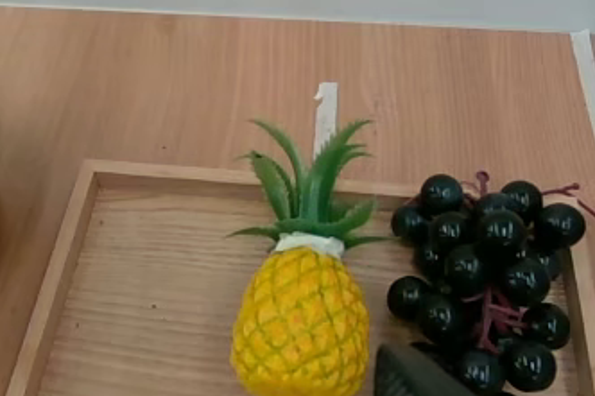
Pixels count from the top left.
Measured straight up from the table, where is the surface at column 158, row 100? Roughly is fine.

~0 mm.

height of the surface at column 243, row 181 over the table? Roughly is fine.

~23 mm.

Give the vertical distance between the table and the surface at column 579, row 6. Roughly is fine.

~21 mm.

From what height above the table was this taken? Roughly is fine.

~319 mm.

